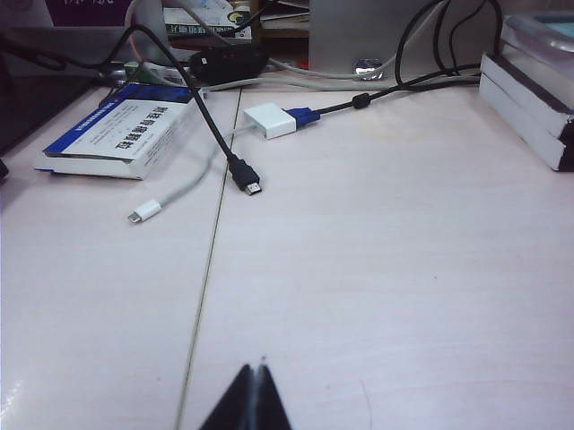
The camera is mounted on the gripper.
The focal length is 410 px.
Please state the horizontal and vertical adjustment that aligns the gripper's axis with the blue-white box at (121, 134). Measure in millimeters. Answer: It's 167 mm left and 48 mm down.
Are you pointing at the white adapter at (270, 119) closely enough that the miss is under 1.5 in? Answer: No.
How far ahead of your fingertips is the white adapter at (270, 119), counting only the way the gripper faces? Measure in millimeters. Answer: Something like 388 mm.
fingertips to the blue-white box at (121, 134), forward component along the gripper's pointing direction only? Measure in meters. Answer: 0.331 m.
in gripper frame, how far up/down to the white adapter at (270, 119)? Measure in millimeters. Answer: Shift 47 mm down.
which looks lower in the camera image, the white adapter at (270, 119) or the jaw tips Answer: The jaw tips are lower in the camera image.
